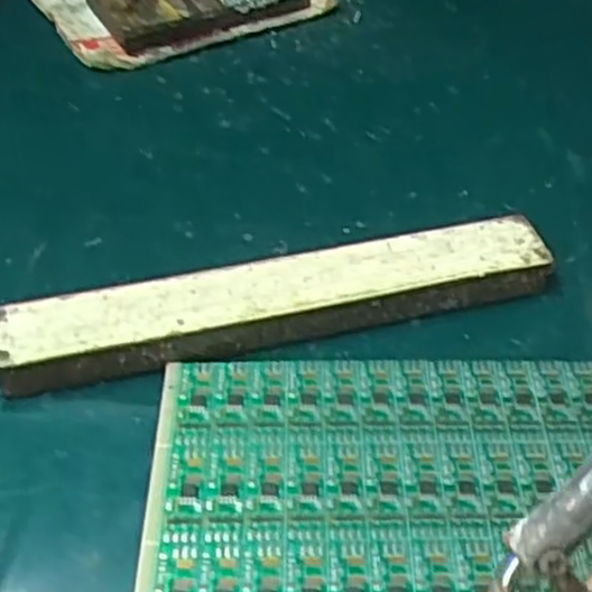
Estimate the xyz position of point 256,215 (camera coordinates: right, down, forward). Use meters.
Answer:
(-0.017, -0.034, 0.344)

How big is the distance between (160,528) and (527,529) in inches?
4.28

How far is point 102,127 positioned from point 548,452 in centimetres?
24.6

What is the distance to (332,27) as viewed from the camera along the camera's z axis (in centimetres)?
45.8

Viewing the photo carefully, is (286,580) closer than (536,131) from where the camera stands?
Yes

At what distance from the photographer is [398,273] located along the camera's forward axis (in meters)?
0.30

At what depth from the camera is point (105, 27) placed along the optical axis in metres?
0.45

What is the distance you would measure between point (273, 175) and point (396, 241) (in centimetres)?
8.2

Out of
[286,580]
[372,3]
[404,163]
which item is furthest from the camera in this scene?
[372,3]

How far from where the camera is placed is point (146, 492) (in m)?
0.25

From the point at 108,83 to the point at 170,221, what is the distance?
11.4cm

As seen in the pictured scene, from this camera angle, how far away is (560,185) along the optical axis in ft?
1.18

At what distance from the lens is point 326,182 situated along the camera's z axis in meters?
0.36

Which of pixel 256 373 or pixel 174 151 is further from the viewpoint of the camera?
pixel 174 151

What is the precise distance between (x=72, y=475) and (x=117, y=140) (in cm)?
17.3

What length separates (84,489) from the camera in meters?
0.25

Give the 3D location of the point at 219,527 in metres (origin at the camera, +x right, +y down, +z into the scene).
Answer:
(-0.022, 0.068, 0.245)

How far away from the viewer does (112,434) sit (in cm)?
26.8

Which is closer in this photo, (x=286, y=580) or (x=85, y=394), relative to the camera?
(x=286, y=580)

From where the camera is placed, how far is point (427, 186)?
362 mm

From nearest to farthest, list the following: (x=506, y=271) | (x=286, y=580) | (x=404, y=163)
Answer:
(x=286, y=580) < (x=506, y=271) < (x=404, y=163)

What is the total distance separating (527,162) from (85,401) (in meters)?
0.22

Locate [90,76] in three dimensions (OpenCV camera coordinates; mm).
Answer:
(-105, -112, 419)
